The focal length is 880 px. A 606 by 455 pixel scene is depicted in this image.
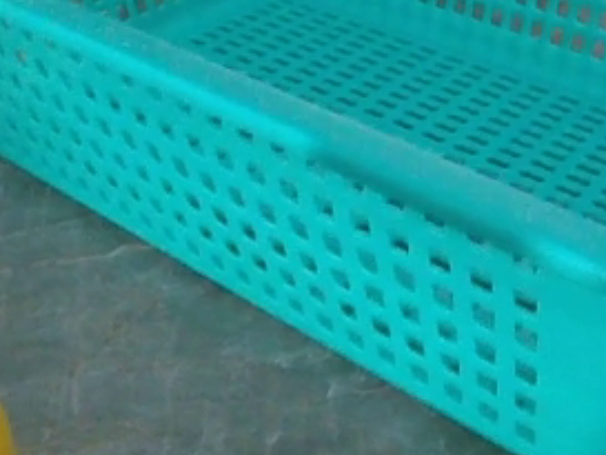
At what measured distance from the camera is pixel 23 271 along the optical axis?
304 millimetres

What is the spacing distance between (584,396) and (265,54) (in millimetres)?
264

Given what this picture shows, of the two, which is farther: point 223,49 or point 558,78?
point 223,49

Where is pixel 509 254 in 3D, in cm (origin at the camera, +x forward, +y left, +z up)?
(16.5, -3.9, -0.5)

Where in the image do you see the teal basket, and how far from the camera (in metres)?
(456, 116), 0.363 metres

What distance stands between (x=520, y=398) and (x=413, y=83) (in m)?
0.20

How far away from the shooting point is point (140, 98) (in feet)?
0.74

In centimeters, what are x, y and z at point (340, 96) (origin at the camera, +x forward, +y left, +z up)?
(38.0, -1.7, 5.7)

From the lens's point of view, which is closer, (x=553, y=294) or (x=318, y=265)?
(x=553, y=294)

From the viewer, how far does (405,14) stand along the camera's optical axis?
0.43 meters

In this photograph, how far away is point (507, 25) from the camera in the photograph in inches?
15.59

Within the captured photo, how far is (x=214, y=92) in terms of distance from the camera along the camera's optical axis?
18.3 cm

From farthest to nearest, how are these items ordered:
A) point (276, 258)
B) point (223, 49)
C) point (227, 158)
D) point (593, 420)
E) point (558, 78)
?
1. point (223, 49)
2. point (558, 78)
3. point (276, 258)
4. point (227, 158)
5. point (593, 420)

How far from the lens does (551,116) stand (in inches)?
14.20

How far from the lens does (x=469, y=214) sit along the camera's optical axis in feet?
0.50

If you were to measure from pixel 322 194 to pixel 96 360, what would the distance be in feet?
0.35

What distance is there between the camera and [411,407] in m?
0.25

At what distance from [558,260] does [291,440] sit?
12.4 cm
